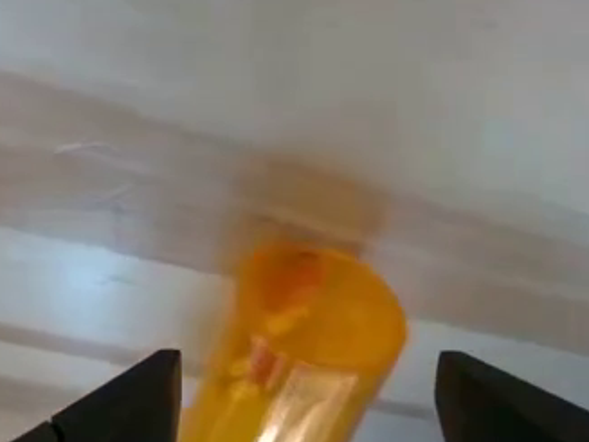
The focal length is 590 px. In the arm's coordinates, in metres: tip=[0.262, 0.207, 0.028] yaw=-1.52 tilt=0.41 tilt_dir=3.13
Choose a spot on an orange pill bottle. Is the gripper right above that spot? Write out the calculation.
Orange pill bottle: at (290, 388)
Spot straight below the gripper: (310, 318)
Offset right in the picture ≈ -0.004 m
Offset up in the picture ≈ -0.010 m
Picture right, in the arm's axes = (cos(yaw), sin(yaw)) = (cos(-1.52), sin(-1.52)) = (0.051, -0.999)
Picture up, in the arm's axes = (-sin(yaw), cos(yaw)) = (0.999, 0.051)
Move = offset right × picture right + offset up × picture up = -0.004 × (0.051, -0.999) + (-0.010) × (0.999, 0.051) = (-0.010, 0.003) m
Goal = tip + move = (0.262, 0.207) + (-0.010, 0.003) = (0.252, 0.210) m
Distance to move = √((-0.010)² + 0.003²) = 0.010 m
Lined up (within 0.02 m)? 0.010 < 0.02, so yes
